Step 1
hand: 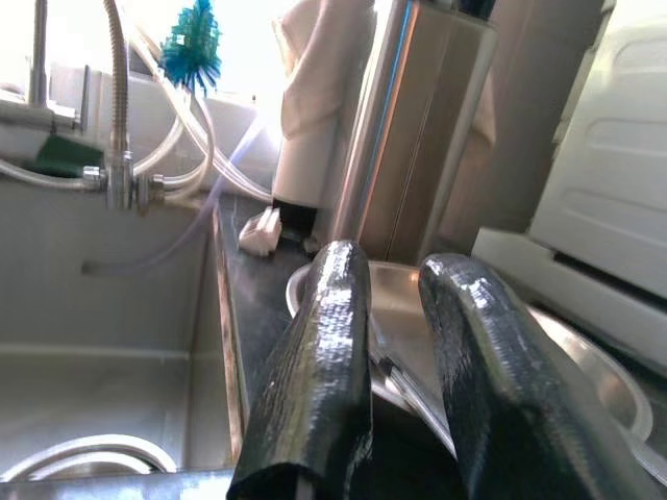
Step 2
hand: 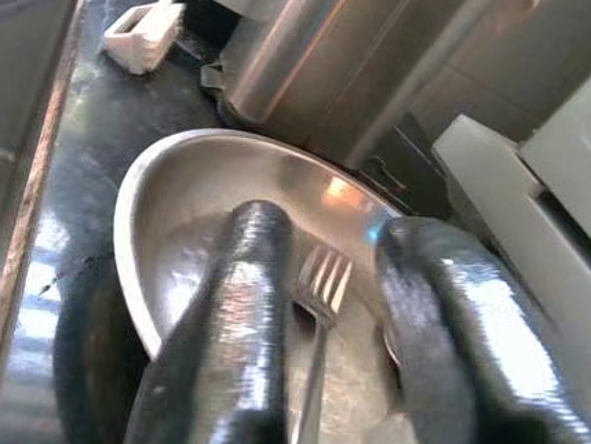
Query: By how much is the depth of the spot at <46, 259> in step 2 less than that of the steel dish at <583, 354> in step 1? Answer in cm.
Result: 5.3
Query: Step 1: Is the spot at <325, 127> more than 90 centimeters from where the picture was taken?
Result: No
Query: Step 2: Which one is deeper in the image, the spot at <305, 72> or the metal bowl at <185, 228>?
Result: spot at <305, 72>
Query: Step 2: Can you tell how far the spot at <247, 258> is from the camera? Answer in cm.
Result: 7.7
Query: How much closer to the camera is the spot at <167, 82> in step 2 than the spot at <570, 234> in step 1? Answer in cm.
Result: 16.2
